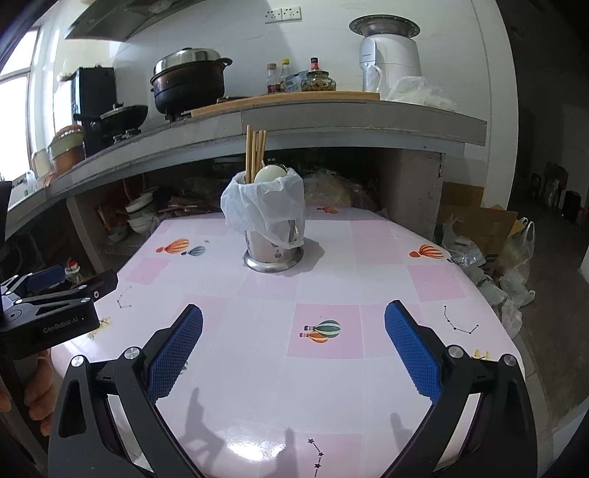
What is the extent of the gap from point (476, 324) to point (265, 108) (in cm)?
56.7

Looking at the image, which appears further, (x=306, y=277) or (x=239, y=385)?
(x=306, y=277)

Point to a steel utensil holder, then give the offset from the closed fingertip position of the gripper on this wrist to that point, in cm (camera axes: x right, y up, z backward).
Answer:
(273, 250), offset (-3.3, 2.3, -27.3)

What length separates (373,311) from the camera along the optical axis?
31.0 cm

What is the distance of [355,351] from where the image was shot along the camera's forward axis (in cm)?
25.7

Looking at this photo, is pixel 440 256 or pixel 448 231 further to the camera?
pixel 448 231

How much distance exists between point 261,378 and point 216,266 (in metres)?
0.263

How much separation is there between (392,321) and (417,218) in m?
0.560

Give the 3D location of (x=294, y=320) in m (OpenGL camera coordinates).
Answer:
(0.004, -0.111, -0.314)

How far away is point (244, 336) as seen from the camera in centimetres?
29.3

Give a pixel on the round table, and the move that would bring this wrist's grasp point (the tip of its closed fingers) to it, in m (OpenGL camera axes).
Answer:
(331,279), offset (0.067, -0.026, -0.254)

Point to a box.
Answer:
(489, 228)

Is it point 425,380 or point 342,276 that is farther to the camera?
point 342,276

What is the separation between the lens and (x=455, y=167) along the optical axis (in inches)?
35.66

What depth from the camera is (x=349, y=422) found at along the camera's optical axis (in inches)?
6.91

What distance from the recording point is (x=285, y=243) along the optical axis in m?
0.389

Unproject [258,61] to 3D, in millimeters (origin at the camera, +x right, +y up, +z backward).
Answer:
(-151, 831, -785)

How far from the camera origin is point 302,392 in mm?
216

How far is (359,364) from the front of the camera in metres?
0.239

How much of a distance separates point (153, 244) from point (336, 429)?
0.593 m
